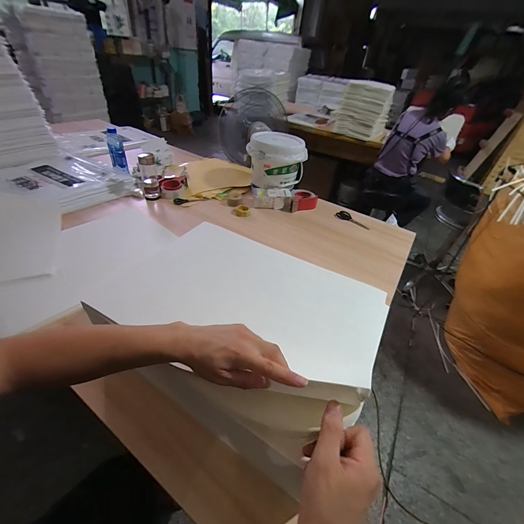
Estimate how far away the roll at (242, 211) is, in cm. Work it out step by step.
Edge pixels: (234, 211), (250, 211)
Actual span across the view ≈ 7.2 cm
Span in the image = 250 − 234 = 16 px
Focal length ≈ 260 px
Depth = focal length × actual span / span in the image = 260 × 7.2 / 16 = 117.0 cm
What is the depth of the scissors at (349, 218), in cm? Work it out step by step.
Edge pixels: (334, 215), (369, 228)
Actual span across the view ≈ 17.3 cm
Span in the image = √((369 − 334)² + (228 − 215)²) = 37 px
Depth = focal length × actual span / span in the image = 260 × 17.3 / 37 = 121.6 cm
